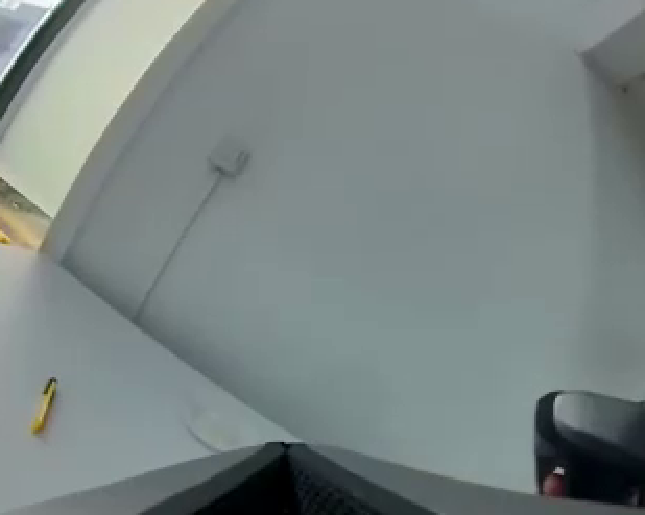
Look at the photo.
The spot at column 24, row 461 lies at roughly 203 mm from the camera.
The spot at column 174, row 105 appears at a camera distance of 804 mm.
The distance between the camera and the spot at column 489, row 186 comes out to 885 mm.
The distance of the spot at column 53, row 94 from the spot at column 24, row 461 is about 1607 mm.
The estimated depth of the spot at column 53, row 94 from the camera is 1082 mm.
The camera sees the spot at column 170, row 67 at a depth of 797 mm.
Measured from the camera, the spot at column 316, row 101 is 848 mm away.
Seen from the camera, the spot at column 508, row 253 lies at a depth of 878 mm.
